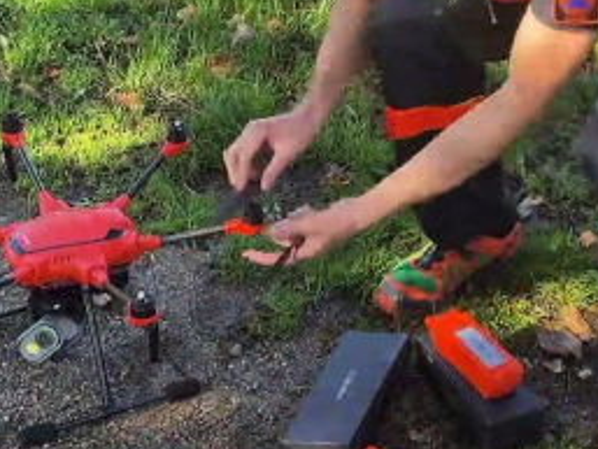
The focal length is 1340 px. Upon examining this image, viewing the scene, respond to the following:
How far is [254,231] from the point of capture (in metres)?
3.09

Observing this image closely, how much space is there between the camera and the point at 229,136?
3983 mm

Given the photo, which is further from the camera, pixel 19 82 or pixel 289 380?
pixel 19 82

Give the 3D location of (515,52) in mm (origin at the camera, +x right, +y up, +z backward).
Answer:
(399, 318, -2485)

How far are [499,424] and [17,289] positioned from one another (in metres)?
1.31

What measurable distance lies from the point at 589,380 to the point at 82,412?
1236 mm

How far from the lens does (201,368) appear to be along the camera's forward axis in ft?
10.9

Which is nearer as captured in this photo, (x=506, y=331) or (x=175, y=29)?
(x=506, y=331)

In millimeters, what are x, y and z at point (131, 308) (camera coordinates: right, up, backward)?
(-374, -187, -2968)

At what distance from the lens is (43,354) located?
3.13 m

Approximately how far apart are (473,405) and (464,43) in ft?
2.69

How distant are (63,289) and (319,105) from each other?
742 millimetres

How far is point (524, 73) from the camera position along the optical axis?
8.11 feet

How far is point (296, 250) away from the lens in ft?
8.99

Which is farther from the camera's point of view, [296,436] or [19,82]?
[19,82]

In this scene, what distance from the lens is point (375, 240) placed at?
3662 millimetres

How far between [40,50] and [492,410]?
2029mm

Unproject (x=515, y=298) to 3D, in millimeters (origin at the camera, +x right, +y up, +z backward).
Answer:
(561, -193, -3508)

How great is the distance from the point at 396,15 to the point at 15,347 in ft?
4.13

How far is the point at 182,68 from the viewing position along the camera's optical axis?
4.24 meters

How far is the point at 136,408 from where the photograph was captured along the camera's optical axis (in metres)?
3.15
